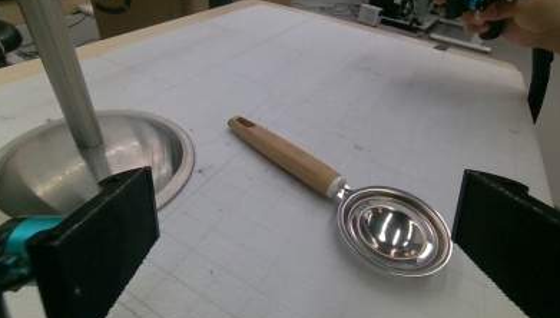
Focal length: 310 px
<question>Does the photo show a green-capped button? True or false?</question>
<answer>False.</answer>
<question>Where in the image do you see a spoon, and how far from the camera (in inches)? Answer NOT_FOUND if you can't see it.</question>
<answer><350, 199>, 8.8in</answer>
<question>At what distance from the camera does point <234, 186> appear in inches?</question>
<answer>9.3in.</answer>
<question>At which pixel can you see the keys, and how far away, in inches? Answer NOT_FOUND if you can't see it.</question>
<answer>NOT_FOUND</answer>
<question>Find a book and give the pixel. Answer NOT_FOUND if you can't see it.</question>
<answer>NOT_FOUND</answer>
